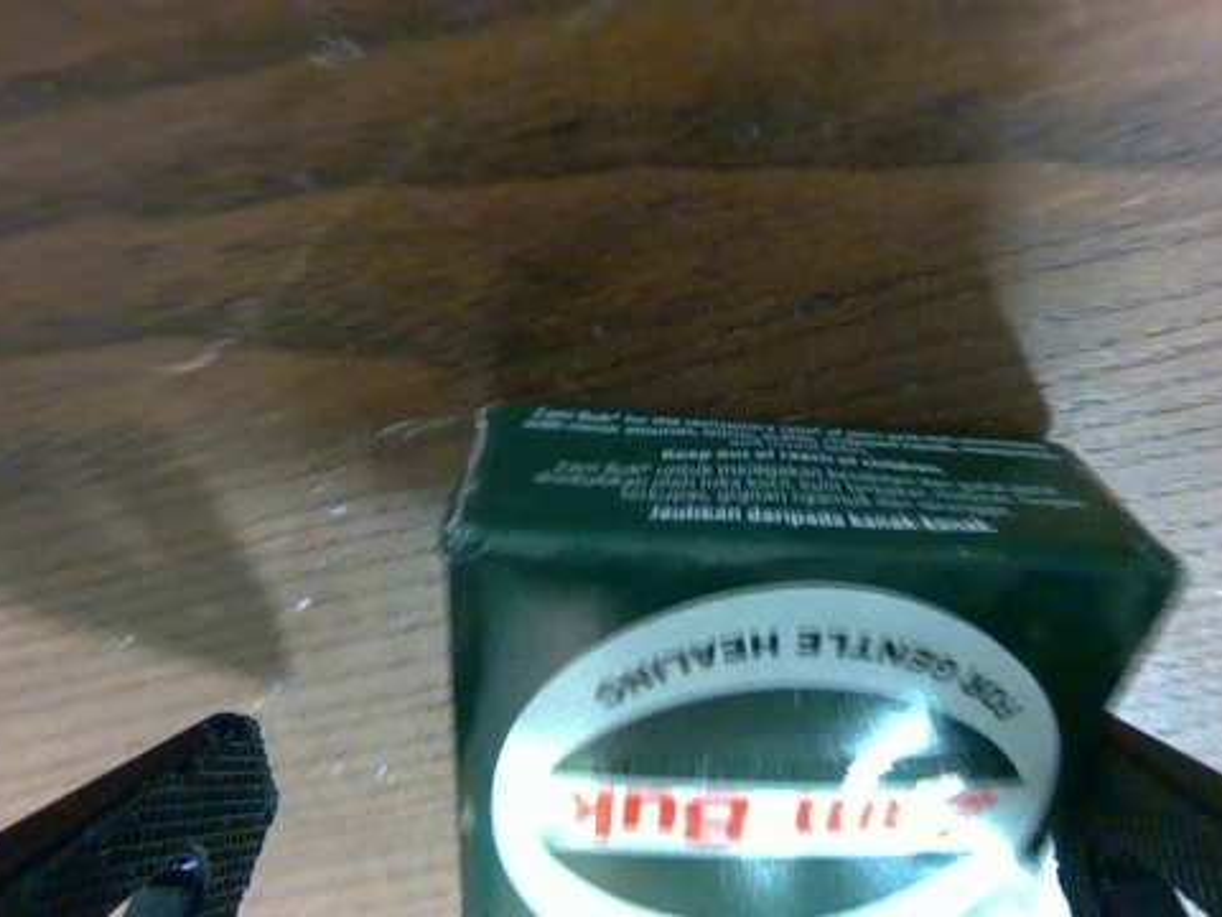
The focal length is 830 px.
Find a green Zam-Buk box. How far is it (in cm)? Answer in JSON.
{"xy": [803, 622], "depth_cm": 6.9}
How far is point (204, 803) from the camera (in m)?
0.083
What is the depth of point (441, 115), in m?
0.077
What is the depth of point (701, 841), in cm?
7.9
